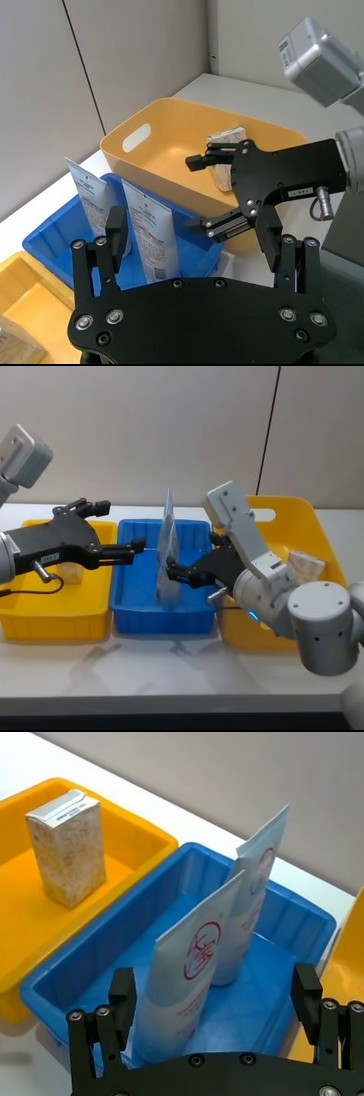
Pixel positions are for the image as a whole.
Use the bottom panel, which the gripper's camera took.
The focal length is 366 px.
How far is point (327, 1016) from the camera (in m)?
0.147
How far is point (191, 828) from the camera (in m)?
0.543
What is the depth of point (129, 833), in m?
0.416
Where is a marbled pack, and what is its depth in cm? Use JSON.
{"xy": [68, 843], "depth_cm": 33.7}
